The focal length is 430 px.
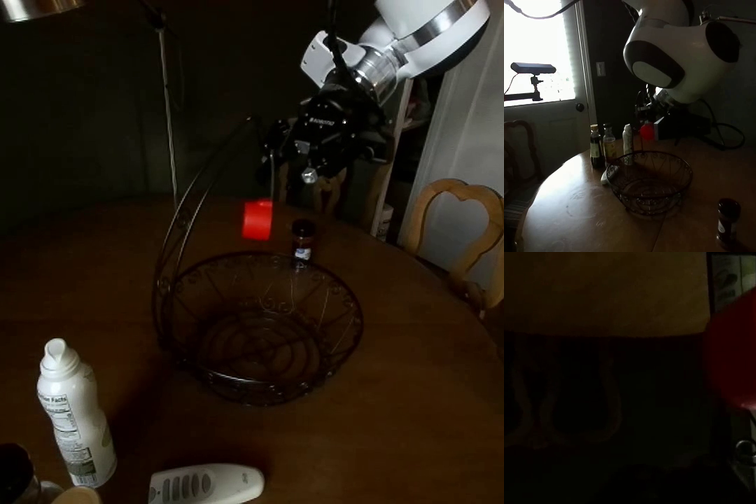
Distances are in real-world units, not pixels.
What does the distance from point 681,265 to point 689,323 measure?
209 millimetres

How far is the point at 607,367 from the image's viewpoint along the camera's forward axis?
50.80 inches

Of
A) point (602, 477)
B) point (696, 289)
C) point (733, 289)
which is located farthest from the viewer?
point (602, 477)

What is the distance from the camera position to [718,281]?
1.545ft

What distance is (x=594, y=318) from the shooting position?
81.2 centimetres

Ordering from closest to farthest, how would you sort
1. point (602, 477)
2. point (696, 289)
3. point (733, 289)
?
point (733, 289), point (696, 289), point (602, 477)

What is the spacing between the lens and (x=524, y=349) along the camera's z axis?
4.299ft

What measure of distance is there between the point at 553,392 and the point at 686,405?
1.240 feet

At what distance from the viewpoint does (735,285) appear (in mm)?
457

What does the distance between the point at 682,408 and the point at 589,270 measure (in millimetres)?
665

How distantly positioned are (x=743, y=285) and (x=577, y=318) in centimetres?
41.8

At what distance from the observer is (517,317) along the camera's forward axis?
0.82 metres

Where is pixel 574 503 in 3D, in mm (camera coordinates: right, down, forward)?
(-149, 350, 1247)

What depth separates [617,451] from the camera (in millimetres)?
1249

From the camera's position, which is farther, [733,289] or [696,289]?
[696,289]

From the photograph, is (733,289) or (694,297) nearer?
(733,289)

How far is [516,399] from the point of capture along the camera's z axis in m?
1.28

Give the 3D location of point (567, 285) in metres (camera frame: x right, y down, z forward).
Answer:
(-0.091, -0.140, 0.697)

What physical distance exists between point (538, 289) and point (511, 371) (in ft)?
2.03

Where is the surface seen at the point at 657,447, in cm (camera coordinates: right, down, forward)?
(7.8, 19.8, 122.9)

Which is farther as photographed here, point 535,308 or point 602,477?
point 602,477

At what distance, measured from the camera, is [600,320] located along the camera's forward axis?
2.679ft

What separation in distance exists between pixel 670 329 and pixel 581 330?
17.2 centimetres
